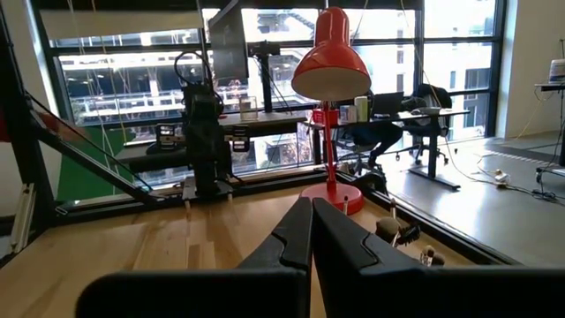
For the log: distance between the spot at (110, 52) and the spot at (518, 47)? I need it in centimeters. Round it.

roughly 544 centimeters

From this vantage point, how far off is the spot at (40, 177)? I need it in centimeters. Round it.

roughly 62 centimeters

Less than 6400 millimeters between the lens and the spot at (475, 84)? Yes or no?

yes

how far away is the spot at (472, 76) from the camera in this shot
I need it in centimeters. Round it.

roughly 433 centimeters

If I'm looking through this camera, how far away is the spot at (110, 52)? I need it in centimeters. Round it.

roughly 304 centimeters

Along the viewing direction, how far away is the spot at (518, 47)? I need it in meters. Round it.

roughly 4.18 meters

